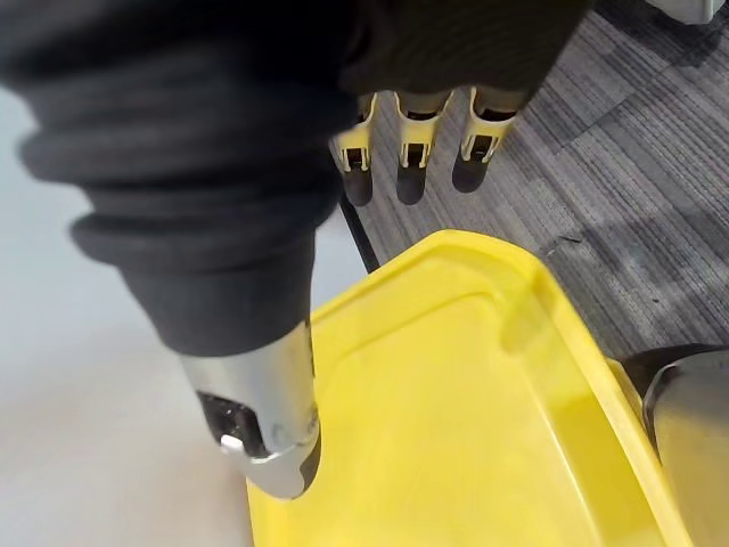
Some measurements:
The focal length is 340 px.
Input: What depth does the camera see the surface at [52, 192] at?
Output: approx. 41.2 cm
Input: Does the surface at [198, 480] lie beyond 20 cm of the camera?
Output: yep
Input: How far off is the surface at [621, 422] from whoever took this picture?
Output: approx. 17.2 cm
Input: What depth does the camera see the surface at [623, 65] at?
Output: approx. 56.5 cm
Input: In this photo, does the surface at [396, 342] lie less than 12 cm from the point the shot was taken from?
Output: nope
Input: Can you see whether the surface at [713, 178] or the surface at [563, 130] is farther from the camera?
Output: the surface at [563, 130]
